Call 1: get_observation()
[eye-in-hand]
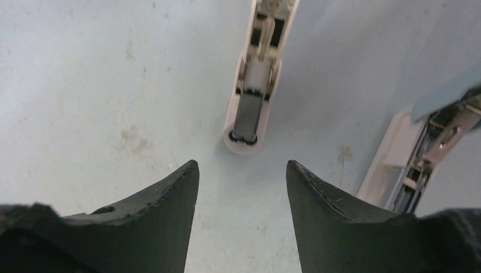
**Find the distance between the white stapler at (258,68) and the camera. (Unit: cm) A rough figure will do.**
15 cm

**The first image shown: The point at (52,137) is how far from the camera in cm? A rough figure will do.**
17 cm

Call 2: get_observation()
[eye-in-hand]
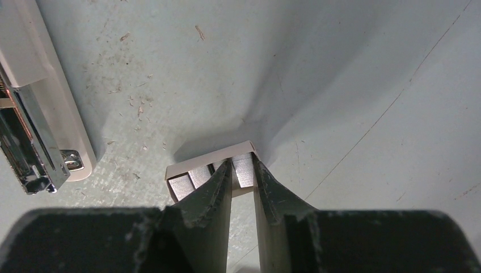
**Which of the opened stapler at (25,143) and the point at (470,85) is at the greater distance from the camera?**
The point at (470,85)

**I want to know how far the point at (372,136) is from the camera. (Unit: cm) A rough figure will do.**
16 cm

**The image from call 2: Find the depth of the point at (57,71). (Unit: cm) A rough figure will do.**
12 cm

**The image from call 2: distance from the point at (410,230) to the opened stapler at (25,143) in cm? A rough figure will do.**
15 cm

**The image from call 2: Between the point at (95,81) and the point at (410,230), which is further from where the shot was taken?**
The point at (95,81)

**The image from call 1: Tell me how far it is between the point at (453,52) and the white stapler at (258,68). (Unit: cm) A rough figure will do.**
15 cm

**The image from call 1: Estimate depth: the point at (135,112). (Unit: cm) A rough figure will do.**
17 cm

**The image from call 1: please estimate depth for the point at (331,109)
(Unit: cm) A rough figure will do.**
17 cm

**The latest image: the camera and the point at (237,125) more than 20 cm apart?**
No

